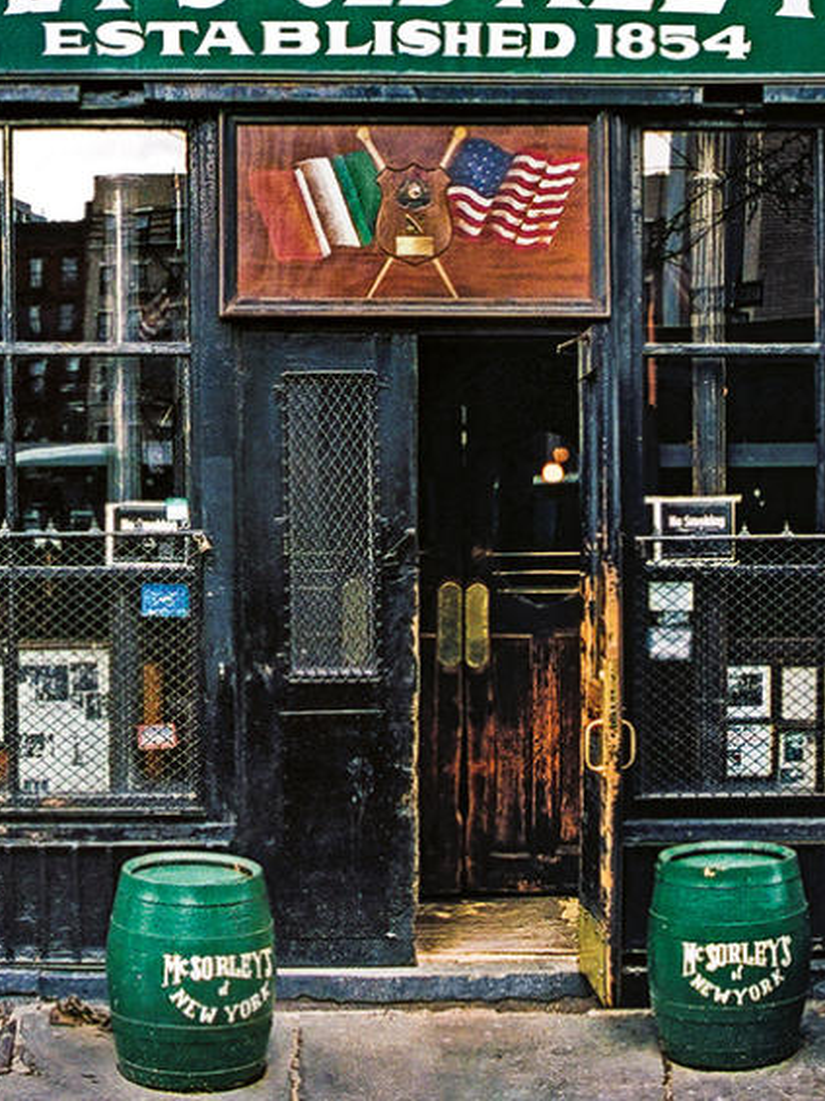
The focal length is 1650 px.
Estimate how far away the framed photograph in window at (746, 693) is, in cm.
685.9
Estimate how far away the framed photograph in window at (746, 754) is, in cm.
685.9
